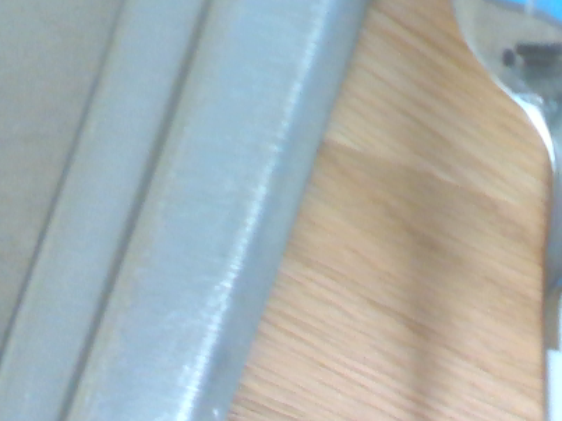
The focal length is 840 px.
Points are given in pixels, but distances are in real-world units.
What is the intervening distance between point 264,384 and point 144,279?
31 millimetres

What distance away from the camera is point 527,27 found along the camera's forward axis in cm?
14.9

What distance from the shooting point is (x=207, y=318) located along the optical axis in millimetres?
157

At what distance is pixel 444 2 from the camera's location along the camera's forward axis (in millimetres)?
156

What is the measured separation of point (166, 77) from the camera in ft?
0.518

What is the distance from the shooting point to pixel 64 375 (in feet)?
0.534

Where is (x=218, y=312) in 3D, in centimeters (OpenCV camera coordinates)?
(-1.1, 1.9, 15.7)

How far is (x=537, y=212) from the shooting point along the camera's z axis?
15.6 cm

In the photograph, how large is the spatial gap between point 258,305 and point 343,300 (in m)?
0.016

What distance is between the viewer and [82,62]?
360 mm

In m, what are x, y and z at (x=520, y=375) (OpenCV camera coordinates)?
(0.045, 0.031, 0.159)

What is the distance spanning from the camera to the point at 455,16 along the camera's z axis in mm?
155

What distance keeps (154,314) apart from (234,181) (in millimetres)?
28

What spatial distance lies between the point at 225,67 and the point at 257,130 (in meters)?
0.013

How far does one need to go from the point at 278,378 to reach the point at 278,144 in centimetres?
4.6

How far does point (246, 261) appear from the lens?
157mm

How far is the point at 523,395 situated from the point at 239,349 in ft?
0.177

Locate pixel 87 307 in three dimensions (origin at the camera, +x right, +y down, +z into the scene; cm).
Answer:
(-3.6, 1.8, 16.2)
